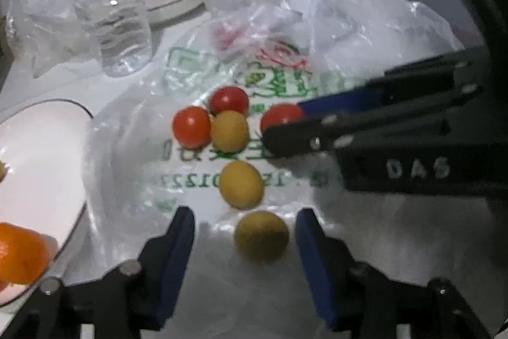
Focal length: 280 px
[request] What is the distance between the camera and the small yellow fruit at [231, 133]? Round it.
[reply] 17 cm
